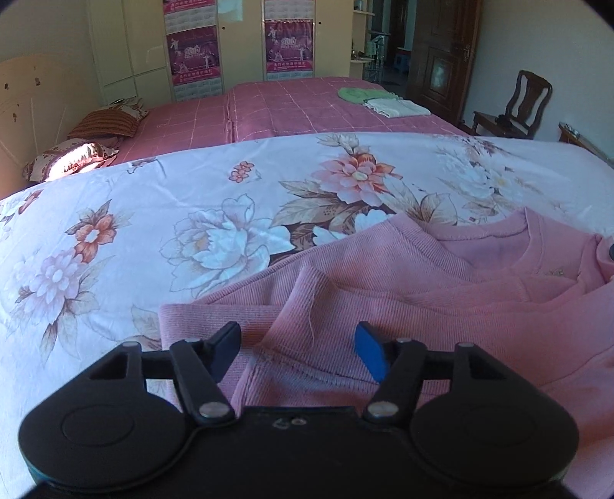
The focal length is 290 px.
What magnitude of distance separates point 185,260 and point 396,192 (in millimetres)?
211

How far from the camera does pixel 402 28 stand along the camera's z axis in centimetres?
337.4

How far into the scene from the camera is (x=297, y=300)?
0.532ft

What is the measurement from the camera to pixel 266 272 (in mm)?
200

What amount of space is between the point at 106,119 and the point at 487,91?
314.1 cm

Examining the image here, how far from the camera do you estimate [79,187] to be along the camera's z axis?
285 mm

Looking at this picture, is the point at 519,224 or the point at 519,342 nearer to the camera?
the point at 519,342

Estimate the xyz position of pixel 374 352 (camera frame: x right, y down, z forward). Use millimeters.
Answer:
(31, 38, 112)

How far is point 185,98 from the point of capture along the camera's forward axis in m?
1.902

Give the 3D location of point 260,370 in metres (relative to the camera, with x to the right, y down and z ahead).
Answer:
(-0.020, 0.058, 0.141)

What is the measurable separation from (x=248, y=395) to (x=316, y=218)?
0.523 feet

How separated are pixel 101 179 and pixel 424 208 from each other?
15.18 inches

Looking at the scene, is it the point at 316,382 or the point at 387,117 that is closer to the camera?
the point at 316,382

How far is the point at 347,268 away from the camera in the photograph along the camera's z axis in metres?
0.204

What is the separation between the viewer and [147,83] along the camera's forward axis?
169.9 cm

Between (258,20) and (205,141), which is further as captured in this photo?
(258,20)

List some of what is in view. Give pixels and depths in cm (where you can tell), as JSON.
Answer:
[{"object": "wooden chair", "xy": [522, 104]}, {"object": "floral bedsheet", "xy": [192, 230], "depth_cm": 23.5}, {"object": "small pink knit sweater", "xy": [441, 269], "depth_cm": 19.9}, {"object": "pink checked bed", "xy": [307, 108], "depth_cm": 115.3}]

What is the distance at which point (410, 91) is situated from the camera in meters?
2.923
